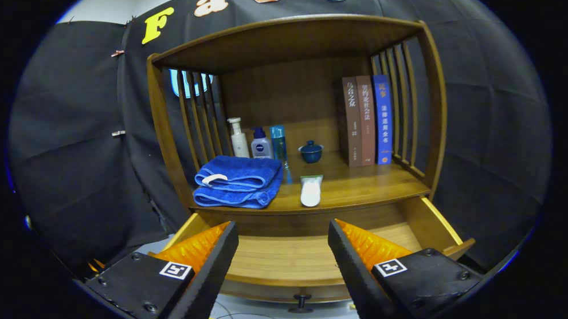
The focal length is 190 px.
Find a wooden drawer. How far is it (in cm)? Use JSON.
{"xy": [284, 258], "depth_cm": 32.4}
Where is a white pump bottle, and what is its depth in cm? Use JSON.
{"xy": [239, 138], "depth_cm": 53.5}
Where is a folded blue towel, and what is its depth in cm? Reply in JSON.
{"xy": [238, 181], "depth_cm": 38.5}
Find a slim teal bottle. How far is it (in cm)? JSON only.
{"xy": [278, 144], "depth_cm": 52.4}
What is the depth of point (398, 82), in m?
0.398
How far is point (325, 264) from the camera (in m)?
0.294
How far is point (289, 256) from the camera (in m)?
0.330
